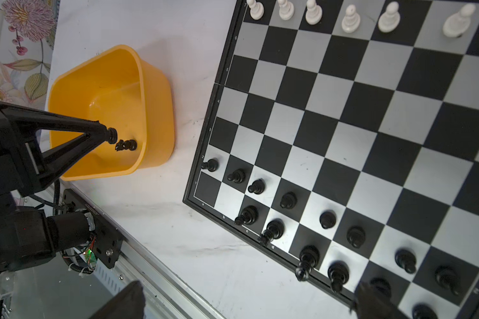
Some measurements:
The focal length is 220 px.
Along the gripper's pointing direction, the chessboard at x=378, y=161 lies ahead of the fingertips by 120 mm.
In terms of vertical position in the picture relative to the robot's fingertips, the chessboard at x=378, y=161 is further up.
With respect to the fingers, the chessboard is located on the right.
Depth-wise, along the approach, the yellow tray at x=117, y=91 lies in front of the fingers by 350 mm.
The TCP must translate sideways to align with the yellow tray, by 231 mm to the left.
